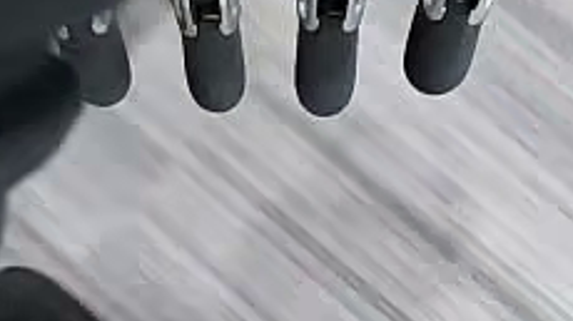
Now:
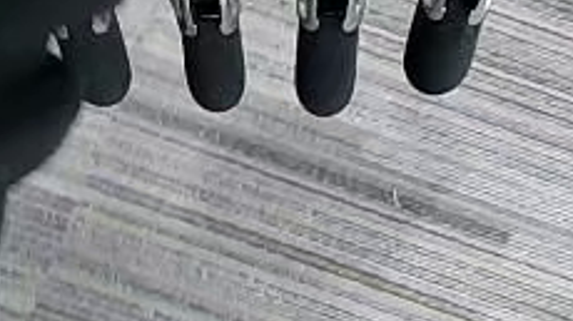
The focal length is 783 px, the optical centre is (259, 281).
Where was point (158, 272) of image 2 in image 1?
[216, 251]
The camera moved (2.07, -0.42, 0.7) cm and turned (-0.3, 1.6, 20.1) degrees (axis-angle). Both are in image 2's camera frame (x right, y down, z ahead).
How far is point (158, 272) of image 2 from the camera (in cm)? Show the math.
Match in image 1: (216, 251)
Lens distortion: small
Without the rotation = (216, 251) rotated by (0.3, -1.6, -20.1) degrees = (186, 267)
Shift in x = 186 - 158 = 28 px
Pixels from centre = 186 - 259 = -73 px
Depth = (focal length * move right - pixels from centre * move ahead) / shift = (783 * 2.07 - (-73) * 0.7) / 28 = (1620.81 - (-51.1)) / 28 = 1671.91 / 28 = 59.7 cm
